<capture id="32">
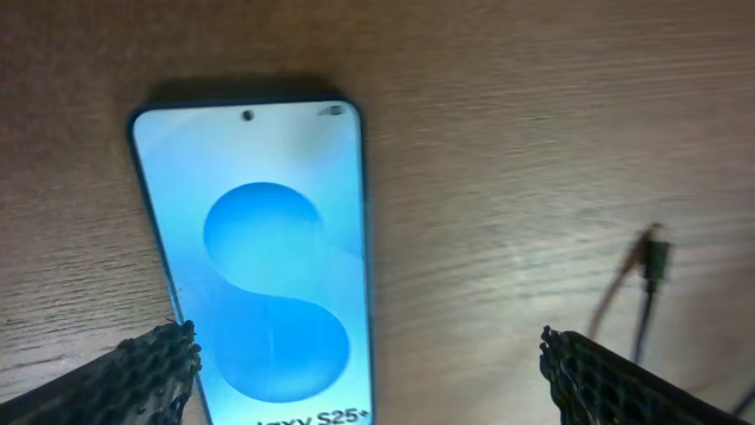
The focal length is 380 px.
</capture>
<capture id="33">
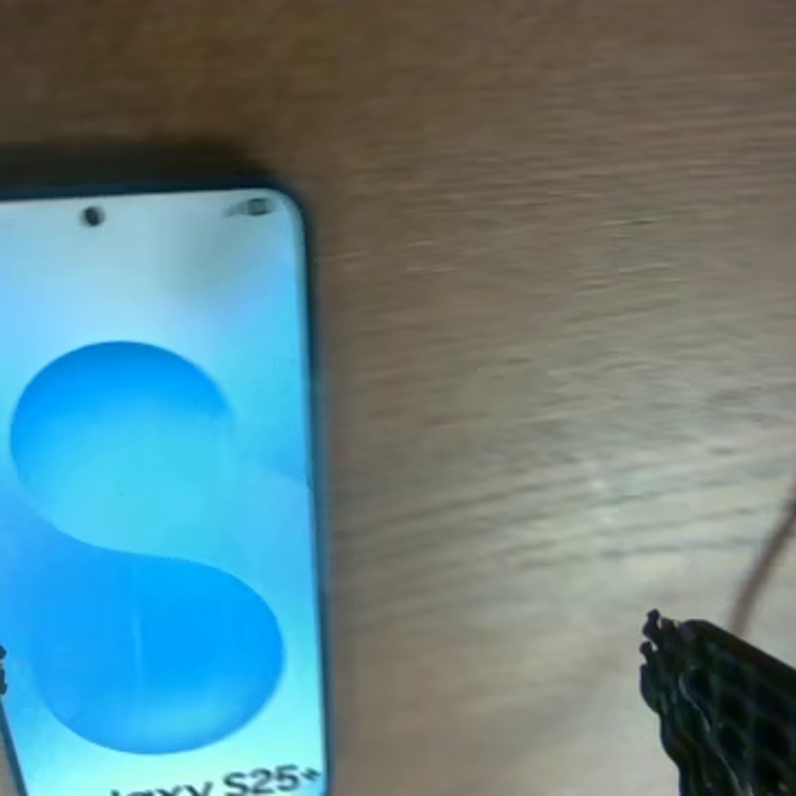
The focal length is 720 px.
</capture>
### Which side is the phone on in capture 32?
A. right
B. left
B

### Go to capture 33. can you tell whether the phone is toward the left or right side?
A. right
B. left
B

